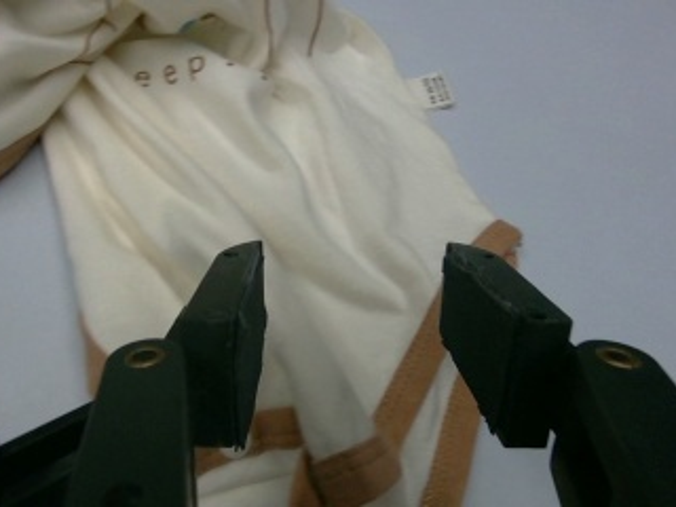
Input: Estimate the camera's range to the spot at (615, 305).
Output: Approximately 18.3cm.
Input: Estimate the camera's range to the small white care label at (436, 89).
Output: Approximately 23.3cm.
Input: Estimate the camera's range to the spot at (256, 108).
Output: Approximately 20.7cm.
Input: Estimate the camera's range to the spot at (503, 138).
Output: Approximately 22.1cm.
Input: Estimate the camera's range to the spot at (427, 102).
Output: Approximately 22.7cm.
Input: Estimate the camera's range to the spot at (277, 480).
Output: Approximately 13.6cm.
